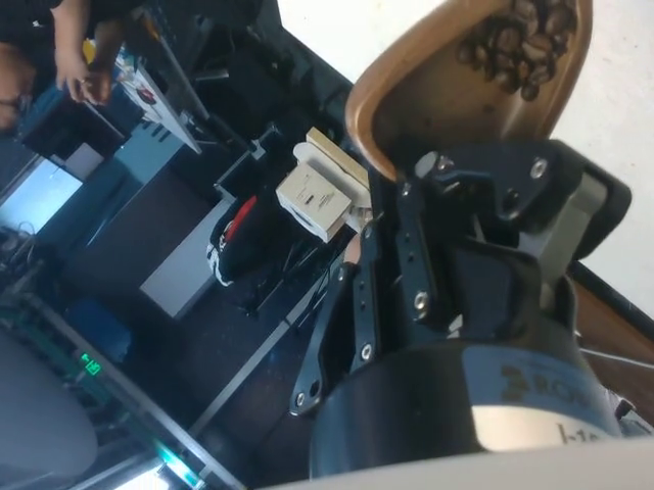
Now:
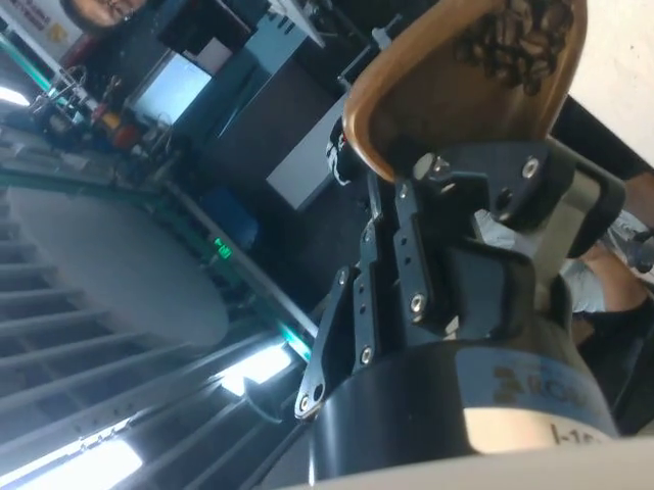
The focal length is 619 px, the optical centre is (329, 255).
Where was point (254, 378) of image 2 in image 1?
out of view
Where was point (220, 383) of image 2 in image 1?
out of view
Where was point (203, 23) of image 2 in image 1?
[74, 128]
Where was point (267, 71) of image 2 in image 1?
[138, 181]
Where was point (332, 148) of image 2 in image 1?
[213, 249]
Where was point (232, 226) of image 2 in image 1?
[102, 338]
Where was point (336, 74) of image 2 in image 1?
[213, 181]
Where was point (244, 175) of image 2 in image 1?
[116, 284]
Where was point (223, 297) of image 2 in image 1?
[91, 418]
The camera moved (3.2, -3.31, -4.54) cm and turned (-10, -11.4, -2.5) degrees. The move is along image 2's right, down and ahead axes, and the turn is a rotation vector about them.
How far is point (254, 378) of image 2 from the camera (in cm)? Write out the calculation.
Match in image 1: out of view, so can't triangulate
Estimated depth ≈ 377.2 cm
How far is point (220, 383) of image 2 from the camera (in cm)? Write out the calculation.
Match in image 1: out of view, so can't triangulate
Estimated depth ≈ 348.5 cm
